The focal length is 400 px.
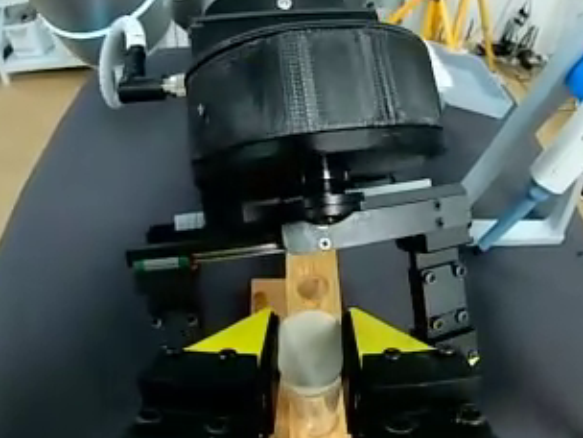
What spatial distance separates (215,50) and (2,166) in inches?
76.47

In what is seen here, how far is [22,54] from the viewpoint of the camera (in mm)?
1857

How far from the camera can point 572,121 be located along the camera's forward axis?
0.611ft

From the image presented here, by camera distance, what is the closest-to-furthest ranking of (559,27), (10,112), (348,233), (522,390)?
(348,233)
(522,390)
(10,112)
(559,27)

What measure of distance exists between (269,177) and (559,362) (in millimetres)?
355

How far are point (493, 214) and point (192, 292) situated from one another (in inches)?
14.83

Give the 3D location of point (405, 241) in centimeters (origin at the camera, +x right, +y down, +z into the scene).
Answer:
(4.7, 1.0, 16.2)

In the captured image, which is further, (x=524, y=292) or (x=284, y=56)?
(x=524, y=292)

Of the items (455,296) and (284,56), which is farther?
(455,296)

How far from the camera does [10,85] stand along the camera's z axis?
1905mm

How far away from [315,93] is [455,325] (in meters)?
0.124

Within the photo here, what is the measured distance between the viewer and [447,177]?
1.470 ft

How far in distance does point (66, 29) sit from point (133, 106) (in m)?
0.327

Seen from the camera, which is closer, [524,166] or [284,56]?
[284,56]

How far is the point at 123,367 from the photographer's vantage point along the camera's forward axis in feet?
1.015

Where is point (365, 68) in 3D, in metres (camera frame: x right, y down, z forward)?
(0.015, -0.030, 0.076)

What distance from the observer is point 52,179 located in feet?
1.443

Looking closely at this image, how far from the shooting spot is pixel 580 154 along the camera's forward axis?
18.9cm

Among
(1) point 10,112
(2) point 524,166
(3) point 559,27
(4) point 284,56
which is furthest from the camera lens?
(3) point 559,27

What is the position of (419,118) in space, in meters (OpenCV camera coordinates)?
(0.027, -0.021, 0.082)

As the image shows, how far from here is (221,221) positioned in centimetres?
14.9

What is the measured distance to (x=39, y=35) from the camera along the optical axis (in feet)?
5.725

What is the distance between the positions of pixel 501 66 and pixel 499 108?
202.8 centimetres
